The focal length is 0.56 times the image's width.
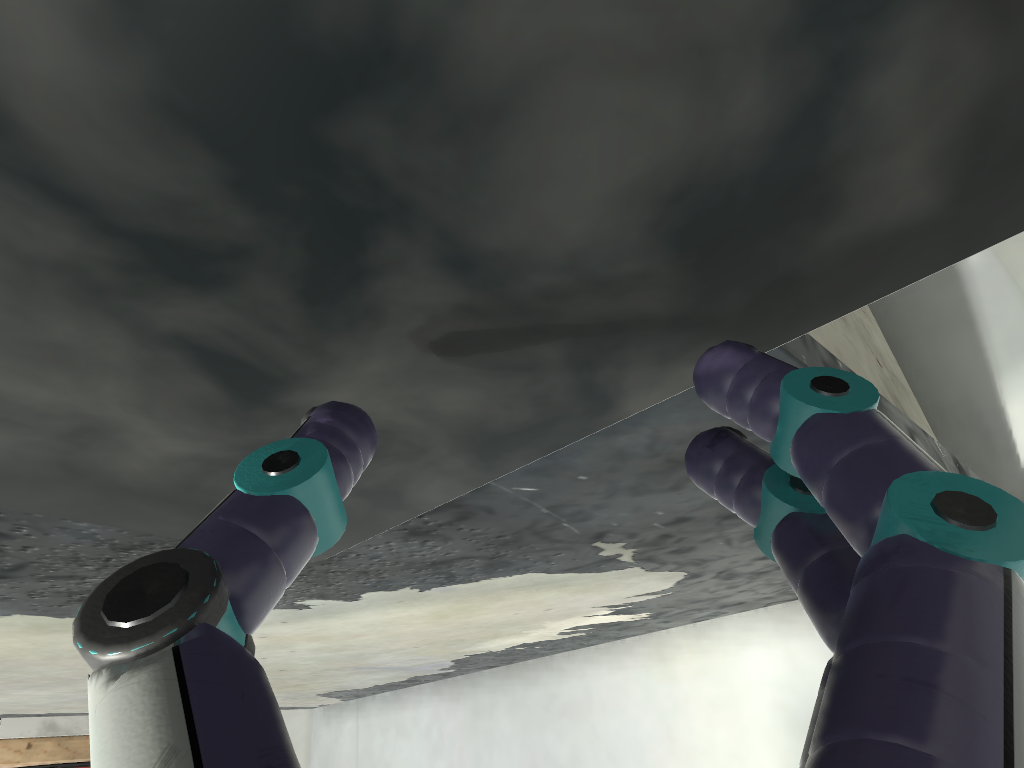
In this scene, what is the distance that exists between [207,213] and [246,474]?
1.96 inches

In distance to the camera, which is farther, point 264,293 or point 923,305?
point 923,305

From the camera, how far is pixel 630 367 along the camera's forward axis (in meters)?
0.164

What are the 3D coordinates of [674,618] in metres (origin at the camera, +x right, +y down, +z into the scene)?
(0.176, 0.255, 0.640)

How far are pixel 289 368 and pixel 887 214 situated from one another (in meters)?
0.142

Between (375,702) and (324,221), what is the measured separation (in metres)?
1.204

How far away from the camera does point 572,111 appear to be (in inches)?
3.84

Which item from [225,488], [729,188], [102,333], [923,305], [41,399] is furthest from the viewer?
[923,305]

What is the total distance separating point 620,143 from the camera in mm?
103

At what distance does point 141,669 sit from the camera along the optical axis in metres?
0.066

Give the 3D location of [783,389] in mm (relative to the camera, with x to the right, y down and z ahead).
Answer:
(42, 1, 92)

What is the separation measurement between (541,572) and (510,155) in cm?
36.8

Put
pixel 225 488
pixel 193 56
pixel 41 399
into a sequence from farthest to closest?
pixel 225 488 → pixel 41 399 → pixel 193 56

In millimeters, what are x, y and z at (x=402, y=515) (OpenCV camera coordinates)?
(-46, 55, 248)

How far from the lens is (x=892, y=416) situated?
280mm

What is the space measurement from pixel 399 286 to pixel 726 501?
0.264ft

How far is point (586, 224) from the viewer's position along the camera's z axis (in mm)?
119

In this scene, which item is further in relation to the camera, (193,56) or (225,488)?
(225,488)

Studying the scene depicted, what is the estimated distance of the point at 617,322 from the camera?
14.6 cm

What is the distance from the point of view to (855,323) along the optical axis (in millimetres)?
515

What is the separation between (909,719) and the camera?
0.047 meters

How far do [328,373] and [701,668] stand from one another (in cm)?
67.2

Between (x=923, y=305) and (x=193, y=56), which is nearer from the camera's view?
(x=193, y=56)
